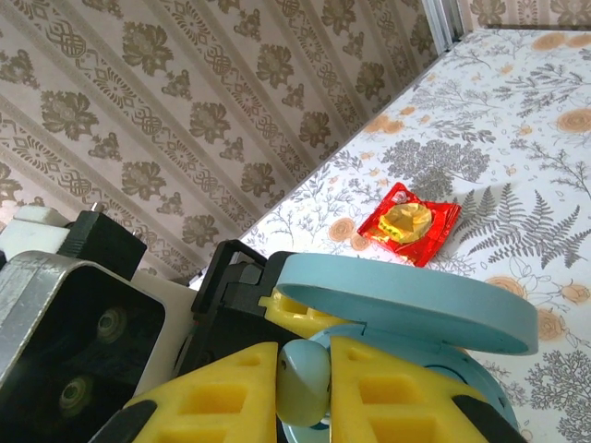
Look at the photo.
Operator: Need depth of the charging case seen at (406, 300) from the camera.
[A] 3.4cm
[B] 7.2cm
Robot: B
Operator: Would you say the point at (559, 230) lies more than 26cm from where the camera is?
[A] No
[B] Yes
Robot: B
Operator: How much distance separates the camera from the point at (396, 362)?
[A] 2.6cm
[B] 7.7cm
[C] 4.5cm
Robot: B
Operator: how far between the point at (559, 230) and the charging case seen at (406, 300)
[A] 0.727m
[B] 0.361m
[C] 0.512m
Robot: B
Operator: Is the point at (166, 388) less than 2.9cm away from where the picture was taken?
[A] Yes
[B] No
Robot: B
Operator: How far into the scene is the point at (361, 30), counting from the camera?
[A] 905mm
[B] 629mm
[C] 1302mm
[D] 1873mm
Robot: B
